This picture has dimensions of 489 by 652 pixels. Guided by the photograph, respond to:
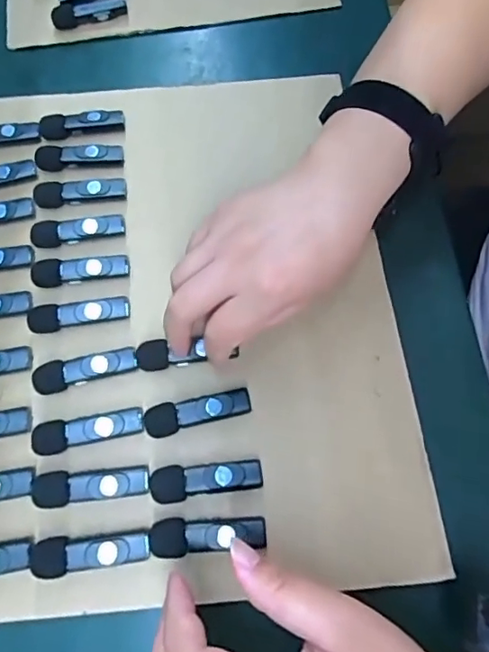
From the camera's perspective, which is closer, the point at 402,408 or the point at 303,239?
the point at 303,239

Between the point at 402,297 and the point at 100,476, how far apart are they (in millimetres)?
222

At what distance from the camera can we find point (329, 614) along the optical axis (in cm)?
25.0

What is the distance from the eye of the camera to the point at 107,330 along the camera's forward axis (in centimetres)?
35.7

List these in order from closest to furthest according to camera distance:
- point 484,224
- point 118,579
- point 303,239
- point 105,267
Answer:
point 303,239 < point 118,579 < point 105,267 < point 484,224

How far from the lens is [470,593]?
0.337 meters

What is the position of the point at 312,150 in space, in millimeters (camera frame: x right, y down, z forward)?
(40, -106, 309)

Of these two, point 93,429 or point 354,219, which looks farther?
point 93,429

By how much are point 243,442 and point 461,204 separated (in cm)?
30.5

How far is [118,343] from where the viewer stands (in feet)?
1.169

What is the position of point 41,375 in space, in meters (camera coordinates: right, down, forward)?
(-0.129, 0.027, 0.347)

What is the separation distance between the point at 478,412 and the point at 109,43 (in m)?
0.398

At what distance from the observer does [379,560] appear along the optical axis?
0.343 metres

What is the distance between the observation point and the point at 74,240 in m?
0.369

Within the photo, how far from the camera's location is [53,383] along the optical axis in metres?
0.346

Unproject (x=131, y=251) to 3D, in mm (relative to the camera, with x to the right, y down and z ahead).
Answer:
(-82, -55, 376)

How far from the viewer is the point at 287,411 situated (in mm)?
358

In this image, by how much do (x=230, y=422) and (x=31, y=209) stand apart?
0.202 m

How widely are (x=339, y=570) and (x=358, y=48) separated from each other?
375 mm

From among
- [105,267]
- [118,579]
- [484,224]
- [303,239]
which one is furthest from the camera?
[484,224]

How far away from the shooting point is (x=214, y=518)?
337mm

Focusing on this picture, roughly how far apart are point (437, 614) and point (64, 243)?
1.021ft

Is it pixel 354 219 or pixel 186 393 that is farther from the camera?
pixel 186 393
